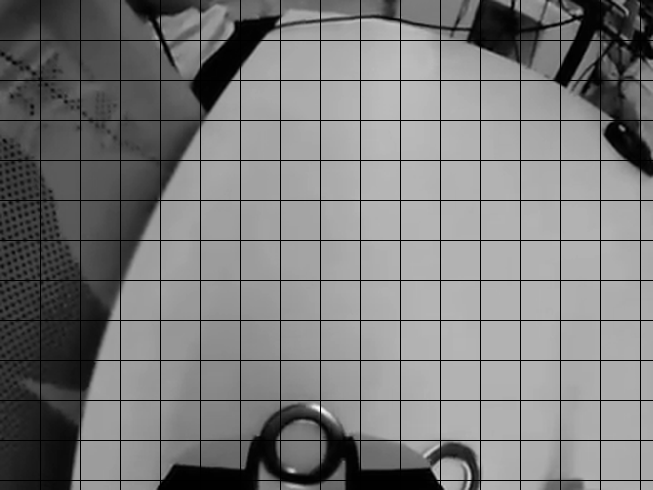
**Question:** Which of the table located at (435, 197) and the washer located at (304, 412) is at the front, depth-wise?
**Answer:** That would be the washer.

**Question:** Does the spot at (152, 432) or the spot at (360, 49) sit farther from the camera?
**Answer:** The spot at (360, 49), by depth.

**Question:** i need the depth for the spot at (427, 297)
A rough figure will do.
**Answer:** 15 cm, roughly.

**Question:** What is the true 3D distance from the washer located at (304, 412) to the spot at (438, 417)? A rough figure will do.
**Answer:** It's about 6 cm.

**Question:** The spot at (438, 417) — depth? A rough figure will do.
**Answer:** Somewhere near 12 cm.

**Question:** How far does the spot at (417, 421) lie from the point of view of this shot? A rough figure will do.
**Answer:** About 12 cm.

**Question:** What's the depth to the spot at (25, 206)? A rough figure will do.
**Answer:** 11 cm from the camera.

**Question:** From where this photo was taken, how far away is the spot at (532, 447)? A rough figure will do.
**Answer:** It's roughly 12 cm from the lens.

